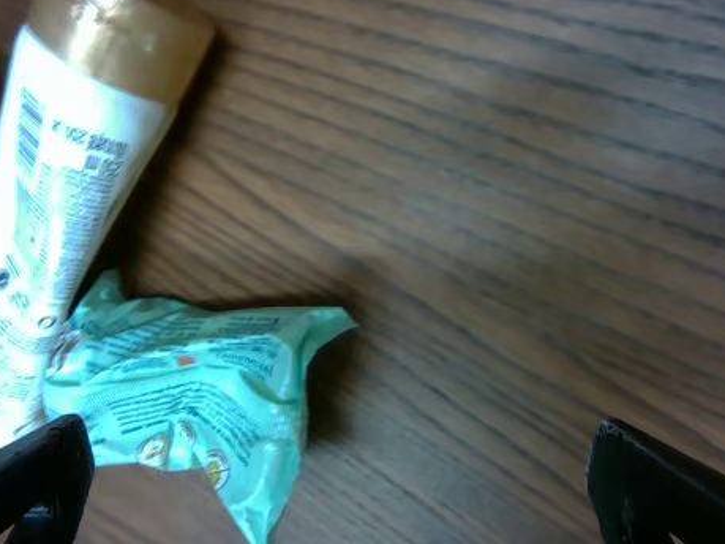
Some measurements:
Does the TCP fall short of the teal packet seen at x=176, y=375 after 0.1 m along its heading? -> No.
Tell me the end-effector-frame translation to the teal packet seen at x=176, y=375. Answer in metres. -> Left by 0.052 m, then down by 0.032 m, then forward by 0.061 m.
